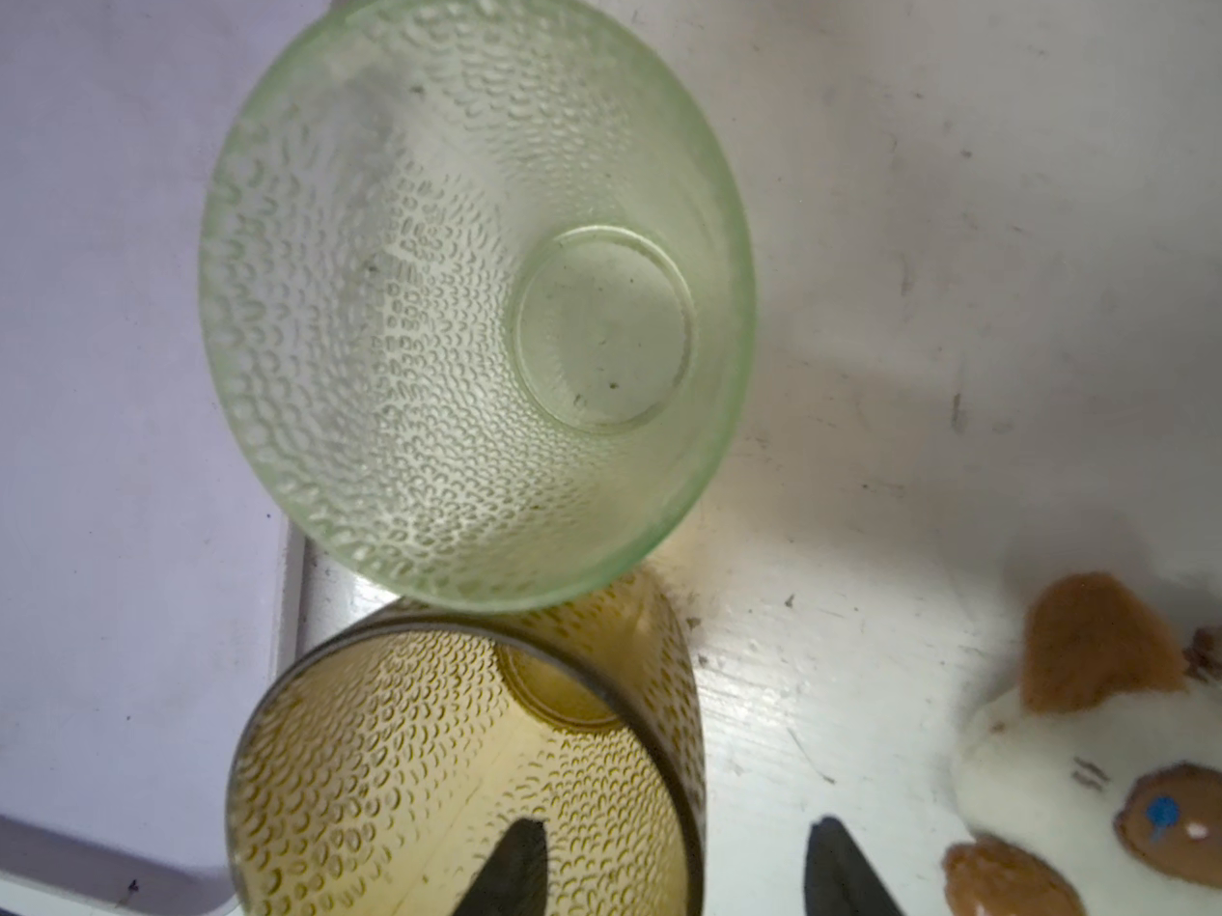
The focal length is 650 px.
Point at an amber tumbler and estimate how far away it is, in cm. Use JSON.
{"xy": [444, 724], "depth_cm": 14.8}
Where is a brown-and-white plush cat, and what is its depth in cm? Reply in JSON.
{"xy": [1165, 813], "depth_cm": 12.7}
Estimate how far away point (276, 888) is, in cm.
10.3
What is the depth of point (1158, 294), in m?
0.143
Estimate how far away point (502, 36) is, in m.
0.079
